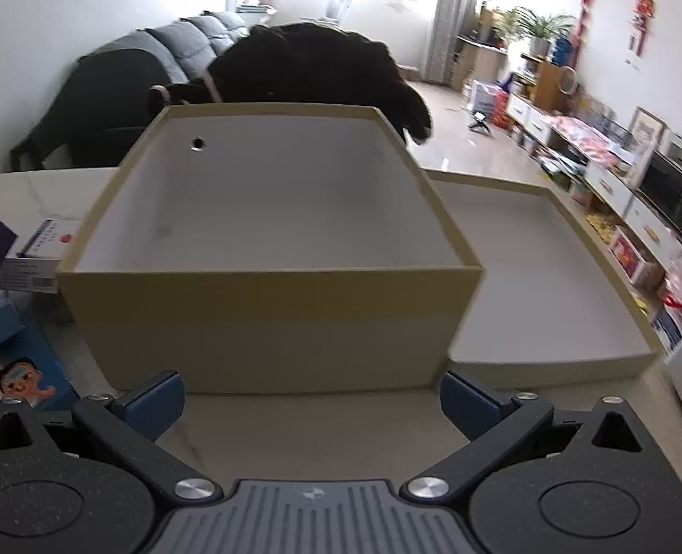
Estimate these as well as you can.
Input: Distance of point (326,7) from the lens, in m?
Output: Roughly 3.765 m.
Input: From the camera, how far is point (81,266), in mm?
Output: Depth: 198 mm.
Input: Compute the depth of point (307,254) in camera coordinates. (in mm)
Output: 384 mm, roughly.
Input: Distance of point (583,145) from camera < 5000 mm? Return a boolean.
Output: true
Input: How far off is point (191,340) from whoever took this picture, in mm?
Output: The depth is 219 mm.
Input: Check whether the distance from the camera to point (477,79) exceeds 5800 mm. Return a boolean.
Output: false
